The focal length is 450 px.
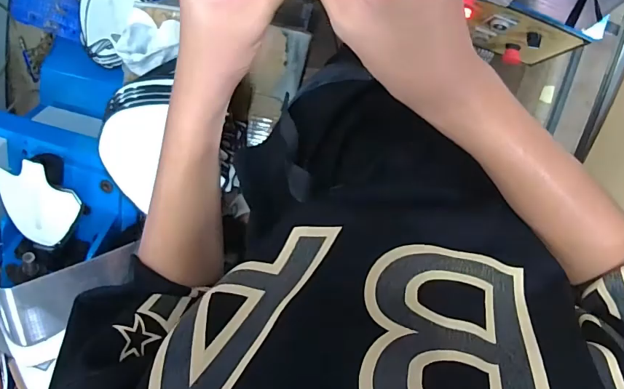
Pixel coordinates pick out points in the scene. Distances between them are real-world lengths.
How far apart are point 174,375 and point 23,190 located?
0.747 metres

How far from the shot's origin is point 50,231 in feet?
2.679

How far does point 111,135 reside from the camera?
0.605 metres

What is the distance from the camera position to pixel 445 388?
0.199 m

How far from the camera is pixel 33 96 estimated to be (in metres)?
1.689

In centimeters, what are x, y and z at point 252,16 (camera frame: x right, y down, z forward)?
(-3.9, -10.8, 25.8)

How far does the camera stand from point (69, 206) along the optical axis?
2.636ft

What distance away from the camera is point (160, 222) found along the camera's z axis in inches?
13.57

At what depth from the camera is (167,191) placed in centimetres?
33.7

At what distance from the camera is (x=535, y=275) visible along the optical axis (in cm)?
27.7

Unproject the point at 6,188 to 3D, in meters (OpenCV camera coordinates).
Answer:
(-0.630, -0.001, 0.760)

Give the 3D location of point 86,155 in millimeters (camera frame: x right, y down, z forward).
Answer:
(-584, -91, 1045)

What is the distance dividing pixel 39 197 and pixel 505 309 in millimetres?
841

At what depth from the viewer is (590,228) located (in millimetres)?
281
